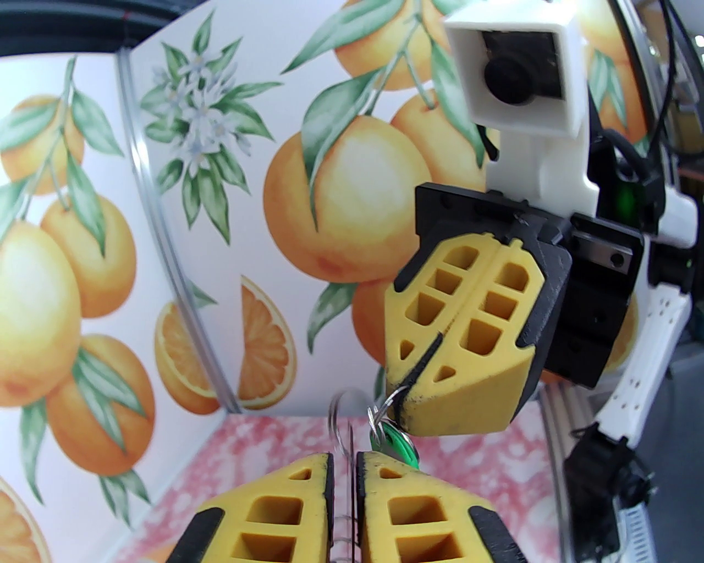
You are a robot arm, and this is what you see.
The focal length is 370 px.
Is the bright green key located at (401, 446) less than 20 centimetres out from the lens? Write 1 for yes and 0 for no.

1

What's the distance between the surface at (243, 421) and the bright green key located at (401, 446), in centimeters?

Approximately 80.3 centimetres.

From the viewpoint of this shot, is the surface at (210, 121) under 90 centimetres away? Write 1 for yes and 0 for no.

1

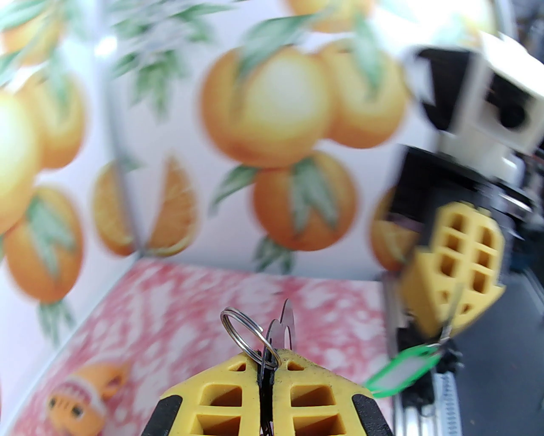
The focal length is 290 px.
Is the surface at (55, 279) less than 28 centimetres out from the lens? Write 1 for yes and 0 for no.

0

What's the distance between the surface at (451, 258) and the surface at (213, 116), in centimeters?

Approximately 61.9 centimetres.

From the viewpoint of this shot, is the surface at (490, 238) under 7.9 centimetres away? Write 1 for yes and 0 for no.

0

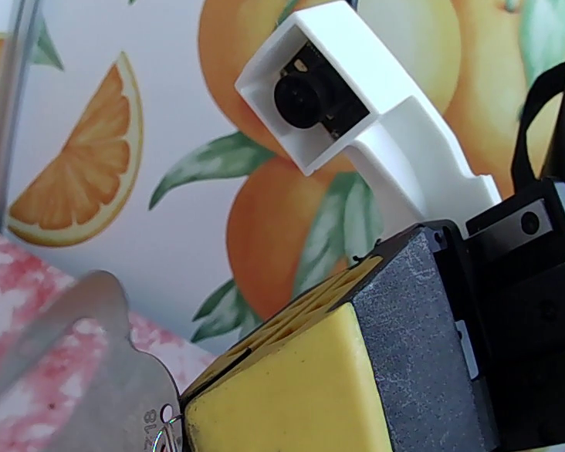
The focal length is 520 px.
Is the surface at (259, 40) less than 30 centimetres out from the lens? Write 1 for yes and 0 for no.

0

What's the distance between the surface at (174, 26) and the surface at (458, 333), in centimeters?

Approximately 58.3 centimetres.

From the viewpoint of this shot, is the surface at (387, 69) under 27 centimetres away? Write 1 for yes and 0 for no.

1

